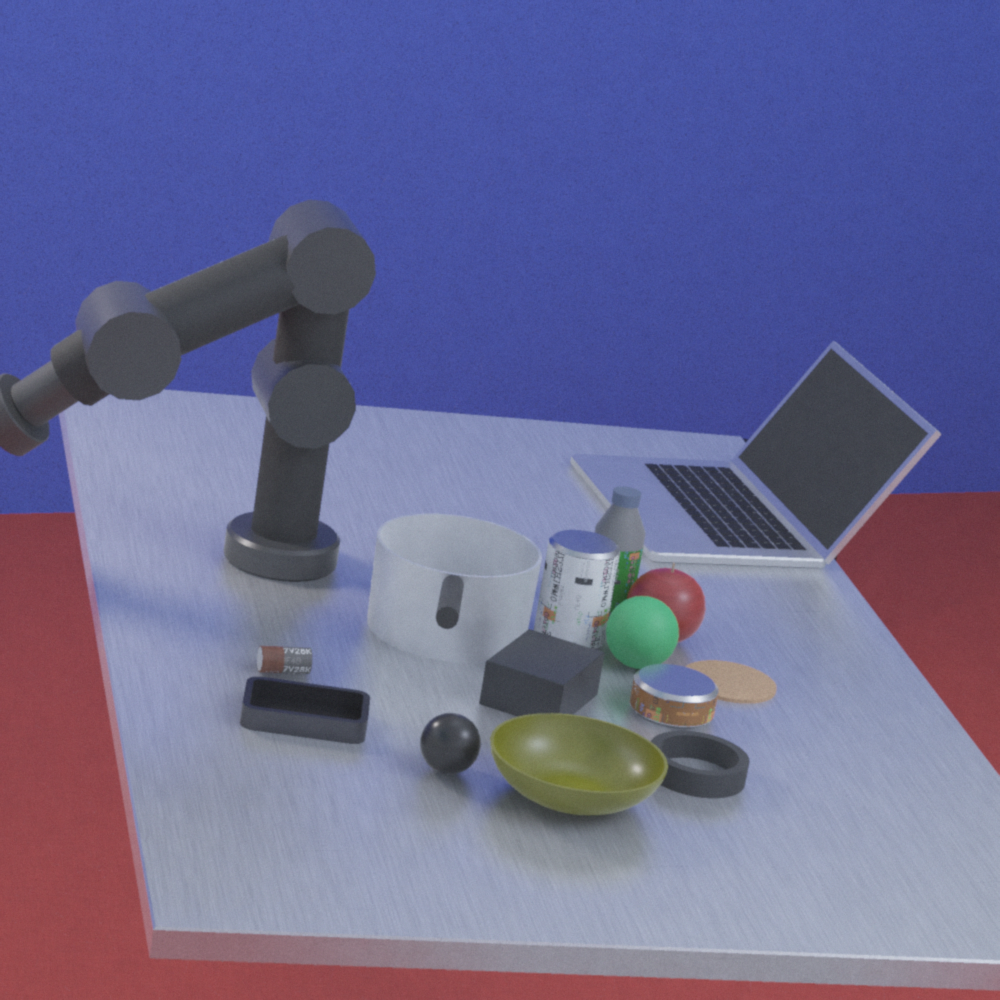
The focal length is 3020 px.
> Along the viewing direction, how far away is the bowl located at (x=577, y=762)? [feet] Round it.
9 feet.
> How far off is the laptop located at (x=778, y=476) from the spot at pixel (x=191, y=822)? [feet] Round it.
4 feet.
> How much farther away does the laptop located at (x=778, y=476) sit than the box located at (x=541, y=676)? [feet] Round it.
2 feet.
> Could you estimate how far the can located at (x=674, y=696) is from the camera? [feet] Round it.
10 feet.
> Compute the depth of the spot at pixel (x=341, y=354) in camera coordinates. [feet] Round it.
10 feet.
